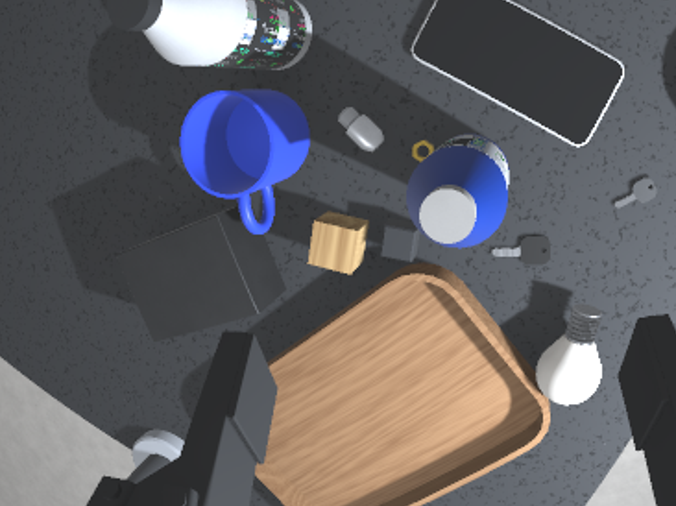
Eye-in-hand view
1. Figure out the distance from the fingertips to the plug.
33.7 cm
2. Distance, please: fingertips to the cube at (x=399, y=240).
32.6 cm
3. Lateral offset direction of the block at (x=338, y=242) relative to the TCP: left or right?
Left
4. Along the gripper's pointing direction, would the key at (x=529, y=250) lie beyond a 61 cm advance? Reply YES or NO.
NO
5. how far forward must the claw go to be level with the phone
32.8 cm
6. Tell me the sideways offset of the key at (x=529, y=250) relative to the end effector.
Right 8.5 cm
